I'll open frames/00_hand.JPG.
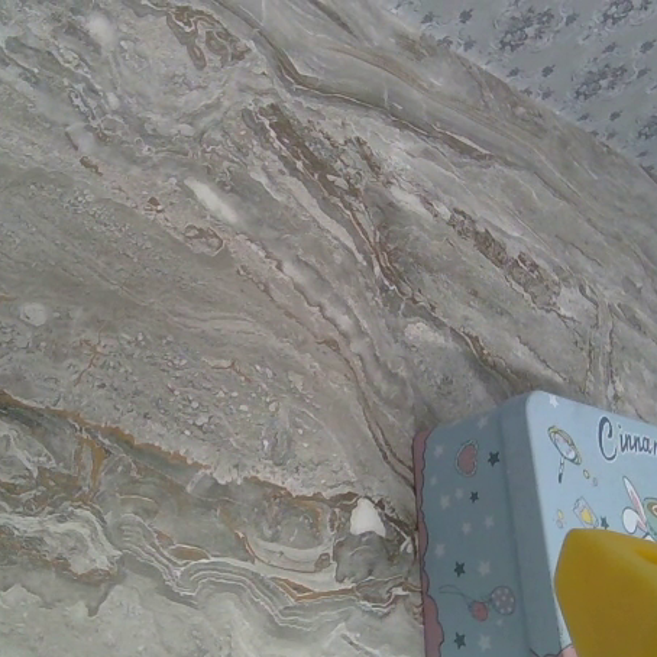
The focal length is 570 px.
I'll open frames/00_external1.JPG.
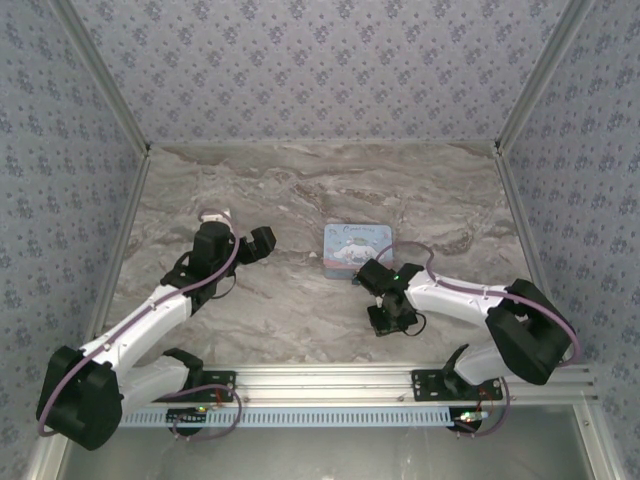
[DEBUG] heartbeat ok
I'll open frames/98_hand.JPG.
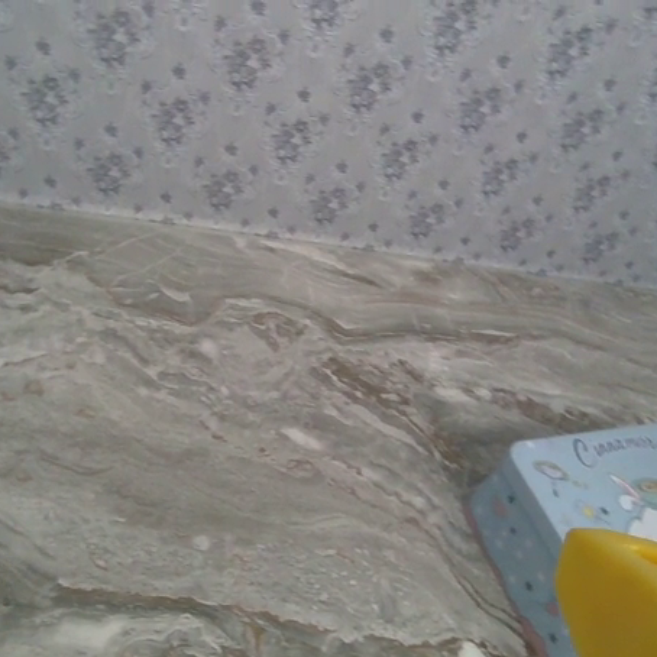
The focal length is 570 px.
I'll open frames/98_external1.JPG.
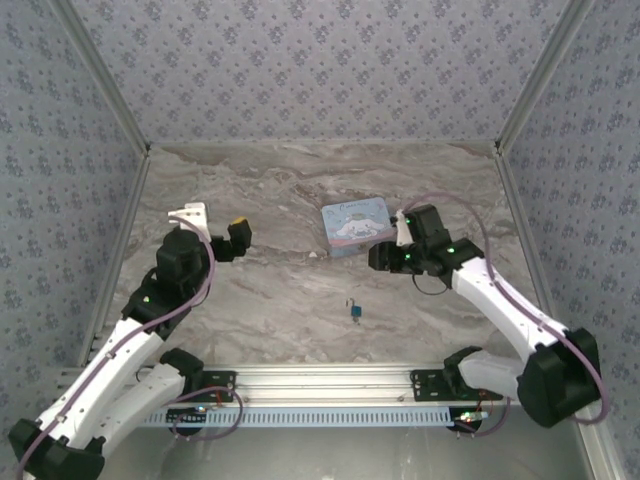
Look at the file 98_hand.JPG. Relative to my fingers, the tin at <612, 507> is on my right.
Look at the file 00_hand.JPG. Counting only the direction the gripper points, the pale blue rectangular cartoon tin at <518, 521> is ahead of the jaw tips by 11.6 centimeters.
